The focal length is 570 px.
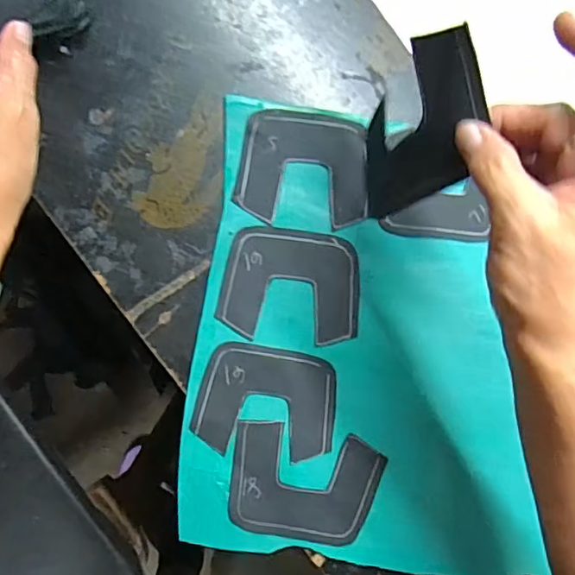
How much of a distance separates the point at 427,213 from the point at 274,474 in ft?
0.707

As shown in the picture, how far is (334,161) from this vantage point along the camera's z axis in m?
0.412

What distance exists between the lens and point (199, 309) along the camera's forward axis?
1.307 feet

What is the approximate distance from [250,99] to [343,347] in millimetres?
186

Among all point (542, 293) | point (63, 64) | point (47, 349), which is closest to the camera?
point (542, 293)

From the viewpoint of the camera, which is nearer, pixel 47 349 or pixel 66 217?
pixel 66 217

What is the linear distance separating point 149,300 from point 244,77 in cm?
17.0

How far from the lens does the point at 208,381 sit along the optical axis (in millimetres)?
399

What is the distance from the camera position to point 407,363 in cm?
41.7

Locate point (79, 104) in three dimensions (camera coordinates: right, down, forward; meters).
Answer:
(-0.140, -0.124, 0.386)

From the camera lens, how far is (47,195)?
0.385 meters

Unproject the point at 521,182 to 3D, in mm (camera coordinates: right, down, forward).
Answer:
(107, -48, 260)

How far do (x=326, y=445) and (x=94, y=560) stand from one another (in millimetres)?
375

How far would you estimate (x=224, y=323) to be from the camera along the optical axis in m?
0.400

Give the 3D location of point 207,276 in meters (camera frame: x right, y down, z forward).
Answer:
(-0.056, -0.008, 0.399)

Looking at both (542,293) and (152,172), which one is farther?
(152,172)

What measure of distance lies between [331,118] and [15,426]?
1.536 ft

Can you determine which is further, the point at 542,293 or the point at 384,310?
the point at 384,310

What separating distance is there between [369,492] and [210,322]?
0.550 ft

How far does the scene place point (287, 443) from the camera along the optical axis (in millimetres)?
407

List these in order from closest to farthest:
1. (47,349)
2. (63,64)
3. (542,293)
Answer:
(542,293), (63,64), (47,349)

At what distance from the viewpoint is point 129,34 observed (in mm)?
387

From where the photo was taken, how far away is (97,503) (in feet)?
2.140
